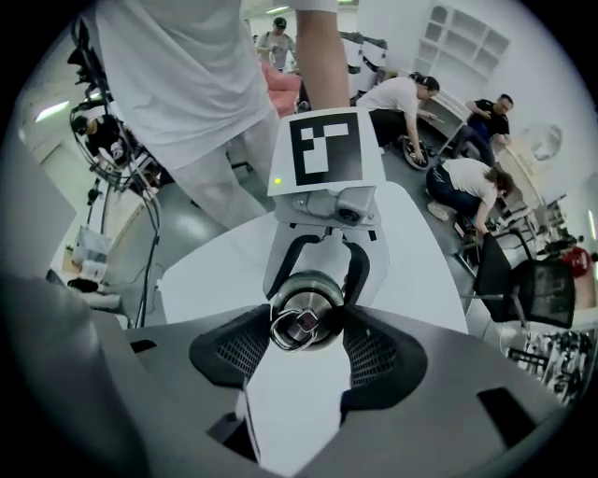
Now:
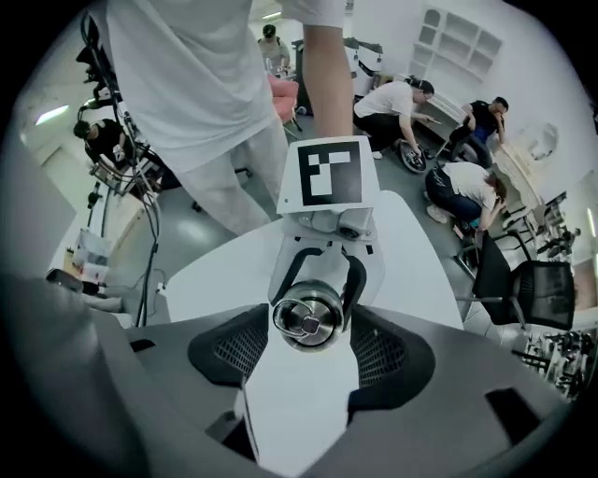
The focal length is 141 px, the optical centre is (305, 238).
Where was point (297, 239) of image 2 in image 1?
[292, 226]
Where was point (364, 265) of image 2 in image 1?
[367, 253]
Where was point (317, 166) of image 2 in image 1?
[311, 141]
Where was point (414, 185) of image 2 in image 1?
[416, 181]
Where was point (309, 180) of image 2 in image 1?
[303, 156]
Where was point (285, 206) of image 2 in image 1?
[277, 187]
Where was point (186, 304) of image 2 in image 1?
[179, 299]
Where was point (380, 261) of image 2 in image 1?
[384, 249]
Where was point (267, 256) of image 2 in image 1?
[262, 248]
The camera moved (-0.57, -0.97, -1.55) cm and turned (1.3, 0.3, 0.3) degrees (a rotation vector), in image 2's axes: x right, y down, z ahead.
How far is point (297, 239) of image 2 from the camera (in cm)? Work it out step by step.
Same point in image 1: (292, 226)
Lens distortion: small
With the camera's turn undone = (292, 226) rotated by (-1.3, -0.3, -0.3) degrees = (291, 229)
Parallax in y = 229 - 239 = -10 px
Pixels from centre = 229 - 238 = -9 px
Depth = (focal length * move down - pixels from centre * move ahead) / parallax = (141 * (-0.97) - (-9) * (-1.55)) / (-10) = (-136.77 - 13.95) / (-10) = -150.72 / (-10) = 15.1 cm
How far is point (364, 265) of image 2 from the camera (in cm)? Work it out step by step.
Same point in image 1: (367, 253)
Lens distortion: small
With the camera's turn undone = (367, 253) rotated by (-1.3, -0.3, -0.3) degrees = (366, 256)
Parallax in y = 256 - 265 = -9 px, too small to triangulate
Depth ≈ 12.8 cm
